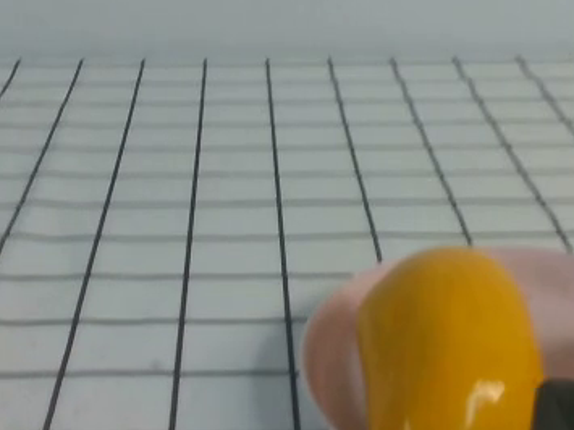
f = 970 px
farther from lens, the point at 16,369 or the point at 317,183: The point at 317,183.
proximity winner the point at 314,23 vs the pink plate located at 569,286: The pink plate located at 569,286.
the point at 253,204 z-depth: 0.538 meters.
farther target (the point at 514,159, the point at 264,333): The point at 514,159.
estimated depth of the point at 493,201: 0.536 meters.
